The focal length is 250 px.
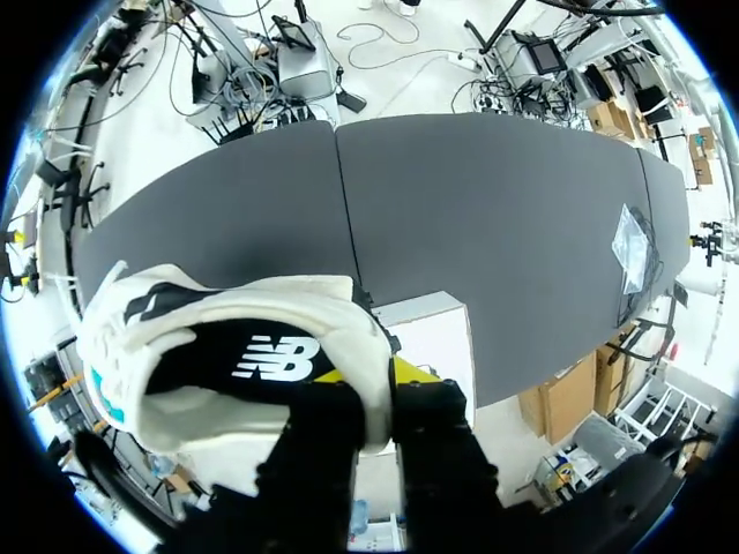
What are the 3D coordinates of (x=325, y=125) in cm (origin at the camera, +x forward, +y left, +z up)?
(41.0, 9.8, 28.8)

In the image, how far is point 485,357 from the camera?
0.490 meters

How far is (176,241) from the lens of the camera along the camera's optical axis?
421mm

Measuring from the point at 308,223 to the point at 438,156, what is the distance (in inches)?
11.06

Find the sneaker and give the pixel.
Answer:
(231,357)

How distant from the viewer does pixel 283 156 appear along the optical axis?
1.356ft

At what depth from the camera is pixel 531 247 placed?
1.516 ft

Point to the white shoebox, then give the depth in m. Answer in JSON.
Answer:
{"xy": [430, 336], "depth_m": 0.366}

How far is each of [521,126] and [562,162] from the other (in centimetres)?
15.1

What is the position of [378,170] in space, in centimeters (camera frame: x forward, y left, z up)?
(42.7, -0.6, 18.9)

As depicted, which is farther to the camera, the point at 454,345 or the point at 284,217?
the point at 284,217

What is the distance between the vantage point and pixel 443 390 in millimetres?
78

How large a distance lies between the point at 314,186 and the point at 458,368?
41.8 centimetres

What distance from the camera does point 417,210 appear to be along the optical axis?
44.0 cm

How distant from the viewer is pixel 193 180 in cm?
40.6

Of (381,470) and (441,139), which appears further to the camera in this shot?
(381,470)

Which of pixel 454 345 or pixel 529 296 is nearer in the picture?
pixel 454 345

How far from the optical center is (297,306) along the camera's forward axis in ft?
0.315

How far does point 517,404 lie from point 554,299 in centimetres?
150.1
